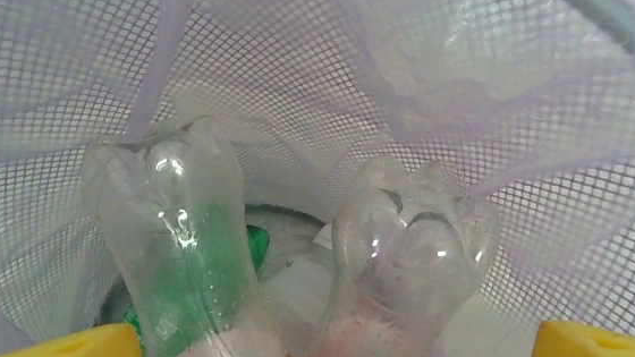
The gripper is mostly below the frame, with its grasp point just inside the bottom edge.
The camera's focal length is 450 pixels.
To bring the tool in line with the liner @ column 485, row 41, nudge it right.
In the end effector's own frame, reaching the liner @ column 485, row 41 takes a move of 3.7 cm right, 5.5 cm up and 4.5 cm forward.
